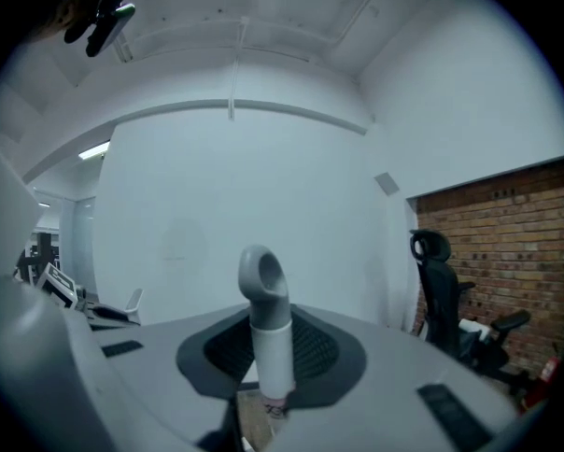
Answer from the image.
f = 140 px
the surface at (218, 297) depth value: 69.7 cm
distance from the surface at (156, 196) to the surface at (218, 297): 69.6 cm
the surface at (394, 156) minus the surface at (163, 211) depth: 33.6 cm
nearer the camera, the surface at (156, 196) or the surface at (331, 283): the surface at (156, 196)
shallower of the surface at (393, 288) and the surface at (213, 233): the surface at (213, 233)
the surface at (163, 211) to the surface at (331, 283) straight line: 114.1 cm
